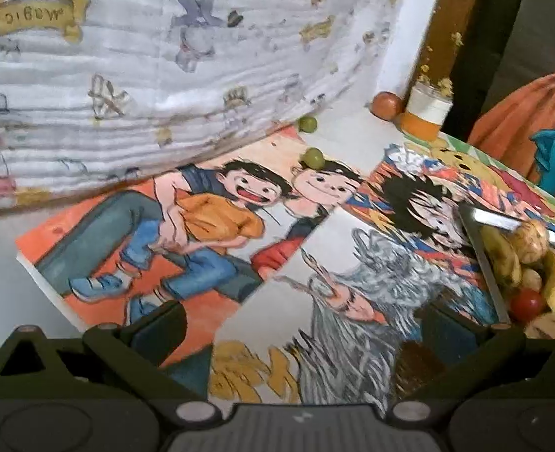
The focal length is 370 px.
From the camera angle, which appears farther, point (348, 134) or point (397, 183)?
point (348, 134)

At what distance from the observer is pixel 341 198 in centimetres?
39.5

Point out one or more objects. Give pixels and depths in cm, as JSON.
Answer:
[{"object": "pale round fruit", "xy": [530, 240], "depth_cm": 35.1}, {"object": "orange-red fruit", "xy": [385, 105], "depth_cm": 69.3}, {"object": "cartoon drawings", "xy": [181, 227], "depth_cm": 28.4}, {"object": "printed cloth", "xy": [101, 18], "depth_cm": 17.3}, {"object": "white-and-orange jar", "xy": [426, 114], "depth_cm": 63.2}, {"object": "small red fruit", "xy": [526, 302], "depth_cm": 27.9}]

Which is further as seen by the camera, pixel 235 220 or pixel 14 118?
pixel 235 220

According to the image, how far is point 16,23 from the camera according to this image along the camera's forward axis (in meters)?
0.131

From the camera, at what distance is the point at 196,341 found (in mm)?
204

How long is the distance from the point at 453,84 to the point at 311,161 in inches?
26.15

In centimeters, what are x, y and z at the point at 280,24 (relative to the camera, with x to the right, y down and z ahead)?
(0.0, -18.7, 30.8)

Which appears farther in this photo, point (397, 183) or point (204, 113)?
point (397, 183)

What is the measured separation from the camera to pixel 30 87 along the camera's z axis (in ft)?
0.530

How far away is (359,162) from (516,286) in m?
0.272

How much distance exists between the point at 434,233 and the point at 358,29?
0.311 metres

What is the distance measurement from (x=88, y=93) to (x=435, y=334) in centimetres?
22.5

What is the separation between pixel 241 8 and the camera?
0.256 m

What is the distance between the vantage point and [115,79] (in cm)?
20.7

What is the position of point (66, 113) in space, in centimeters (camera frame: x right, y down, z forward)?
(-13.1, -6.7, 19.2)

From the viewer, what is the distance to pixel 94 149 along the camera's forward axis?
22.5 centimetres

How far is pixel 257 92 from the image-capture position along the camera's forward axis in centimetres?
34.2
